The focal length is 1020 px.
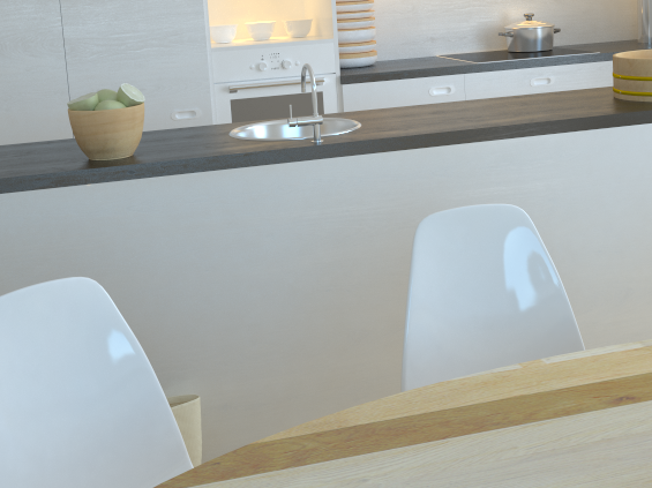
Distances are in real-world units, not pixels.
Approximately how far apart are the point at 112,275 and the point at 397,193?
2.65 ft

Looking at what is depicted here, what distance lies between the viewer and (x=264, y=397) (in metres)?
2.93

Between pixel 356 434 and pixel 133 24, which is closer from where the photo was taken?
pixel 356 434

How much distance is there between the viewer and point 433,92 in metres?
4.73

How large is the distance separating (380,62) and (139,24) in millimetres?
1344

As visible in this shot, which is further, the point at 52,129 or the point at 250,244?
the point at 52,129

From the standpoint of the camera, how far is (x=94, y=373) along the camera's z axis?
1.90m

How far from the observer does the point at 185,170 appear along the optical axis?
2.72 m

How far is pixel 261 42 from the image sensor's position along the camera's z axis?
15.3ft

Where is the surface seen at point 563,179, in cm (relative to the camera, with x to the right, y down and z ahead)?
(70, -19, 300)

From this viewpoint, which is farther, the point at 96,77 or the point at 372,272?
the point at 96,77

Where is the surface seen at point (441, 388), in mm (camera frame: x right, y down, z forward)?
(191, 235, 1718)

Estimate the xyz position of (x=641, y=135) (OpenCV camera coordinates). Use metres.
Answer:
(0.95, -0.32, 3.03)

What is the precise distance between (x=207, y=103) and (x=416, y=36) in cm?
134

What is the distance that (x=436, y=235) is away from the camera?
2178 mm

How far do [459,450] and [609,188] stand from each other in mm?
1741

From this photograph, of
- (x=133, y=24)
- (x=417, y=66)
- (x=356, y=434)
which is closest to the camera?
(x=356, y=434)

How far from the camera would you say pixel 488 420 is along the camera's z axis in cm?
159

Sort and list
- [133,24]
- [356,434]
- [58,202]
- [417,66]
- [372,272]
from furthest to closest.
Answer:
[417,66] > [133,24] > [372,272] > [58,202] > [356,434]

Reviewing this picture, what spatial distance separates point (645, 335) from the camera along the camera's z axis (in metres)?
3.20

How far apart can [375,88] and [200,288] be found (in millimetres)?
2113

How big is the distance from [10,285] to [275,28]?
2.71 metres

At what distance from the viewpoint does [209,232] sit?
2775mm
